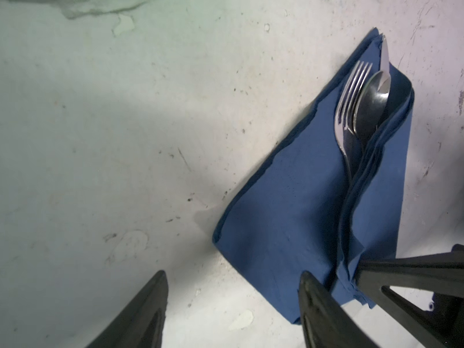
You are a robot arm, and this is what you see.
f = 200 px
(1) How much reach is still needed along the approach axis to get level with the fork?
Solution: approx. 8.1 cm
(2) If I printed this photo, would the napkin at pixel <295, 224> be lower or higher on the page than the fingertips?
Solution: higher
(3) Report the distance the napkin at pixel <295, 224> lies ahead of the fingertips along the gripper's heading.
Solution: approx. 4.4 cm
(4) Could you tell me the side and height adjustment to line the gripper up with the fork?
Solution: 8.6 cm right, 4.2 cm up
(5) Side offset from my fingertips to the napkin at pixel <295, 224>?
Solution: 4.3 cm right
